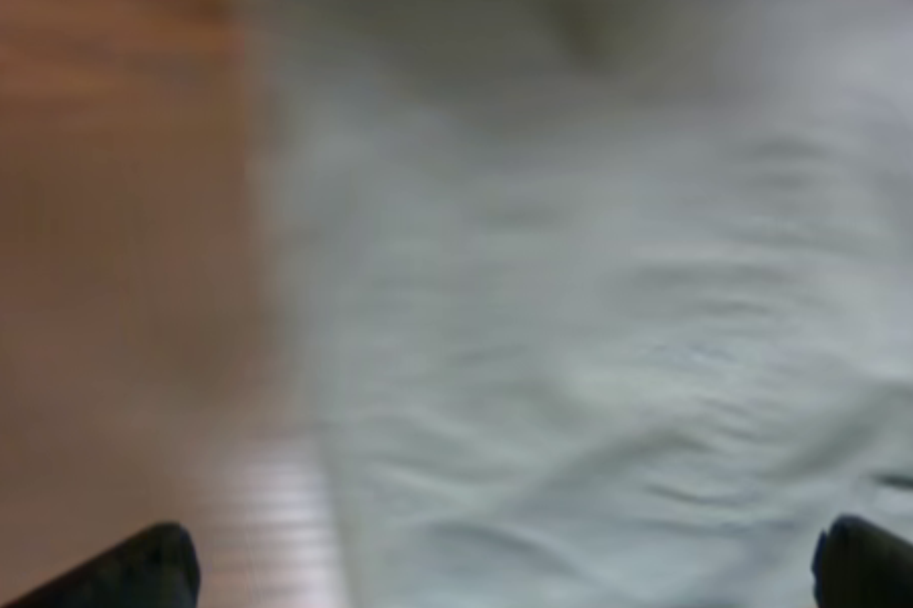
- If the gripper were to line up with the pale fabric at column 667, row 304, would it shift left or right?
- right
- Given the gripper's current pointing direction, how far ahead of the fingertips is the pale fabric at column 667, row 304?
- 14.9 centimeters
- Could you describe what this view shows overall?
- A blurry close view shows a pale, wrinkled sheet of what looks like fabric covering most of the frame. To its left is a brown, wood-like surface with a bright patch of reflected light near the bottom. Two dark gripper tips poke in at the lower corners.
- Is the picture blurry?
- Yes, quite blurry.
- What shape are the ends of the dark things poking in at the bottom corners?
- Their ends are rounded.
